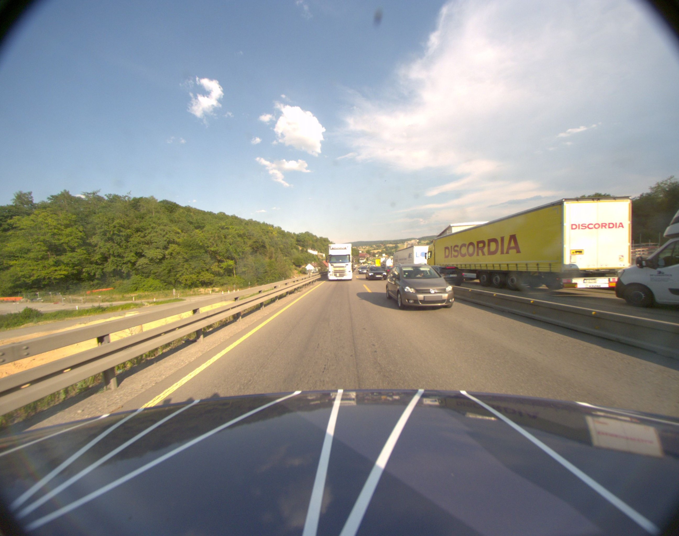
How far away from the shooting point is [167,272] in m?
75.9

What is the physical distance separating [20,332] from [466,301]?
59817mm

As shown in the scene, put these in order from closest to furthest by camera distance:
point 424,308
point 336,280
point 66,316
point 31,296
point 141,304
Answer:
point 424,308 → point 336,280 → point 66,316 → point 141,304 → point 31,296

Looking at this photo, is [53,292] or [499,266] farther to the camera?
[53,292]

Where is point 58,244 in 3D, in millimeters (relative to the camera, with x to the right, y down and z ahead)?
(-82896, -7604, 70084)

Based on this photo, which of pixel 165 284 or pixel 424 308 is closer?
pixel 424 308

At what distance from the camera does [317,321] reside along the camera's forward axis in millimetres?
7331

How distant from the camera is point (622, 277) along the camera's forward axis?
7.79 meters

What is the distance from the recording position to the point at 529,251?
11225 mm

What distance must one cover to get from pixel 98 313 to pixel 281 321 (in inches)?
2667

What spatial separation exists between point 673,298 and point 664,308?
427 millimetres

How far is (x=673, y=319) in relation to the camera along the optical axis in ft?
21.3

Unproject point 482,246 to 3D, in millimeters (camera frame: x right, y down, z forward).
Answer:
(8930, -1546, 15000)

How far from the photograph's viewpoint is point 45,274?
6306 cm

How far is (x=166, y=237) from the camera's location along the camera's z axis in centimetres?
7778

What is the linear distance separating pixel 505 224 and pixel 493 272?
2.89m

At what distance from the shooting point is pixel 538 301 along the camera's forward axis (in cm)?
990

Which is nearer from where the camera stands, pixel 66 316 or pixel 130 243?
pixel 66 316

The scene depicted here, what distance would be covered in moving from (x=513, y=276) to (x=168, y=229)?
94040 millimetres

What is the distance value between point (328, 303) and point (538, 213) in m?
10.2

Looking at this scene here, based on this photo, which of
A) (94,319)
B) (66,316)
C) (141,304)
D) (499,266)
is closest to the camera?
(499,266)

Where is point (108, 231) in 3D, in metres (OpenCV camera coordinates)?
(-71.46, -12.11, 73.24)

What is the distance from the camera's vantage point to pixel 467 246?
55.5ft
